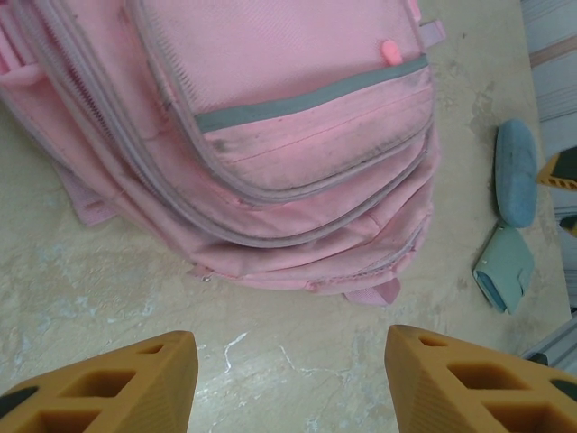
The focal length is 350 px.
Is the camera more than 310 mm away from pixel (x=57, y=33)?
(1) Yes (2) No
(2) No

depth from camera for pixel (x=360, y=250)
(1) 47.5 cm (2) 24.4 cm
(2) 24.4 cm

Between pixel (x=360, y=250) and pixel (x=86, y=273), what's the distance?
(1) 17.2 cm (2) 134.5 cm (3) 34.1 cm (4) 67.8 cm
(1) 17.2 cm

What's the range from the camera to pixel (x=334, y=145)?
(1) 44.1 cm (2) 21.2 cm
(2) 21.2 cm

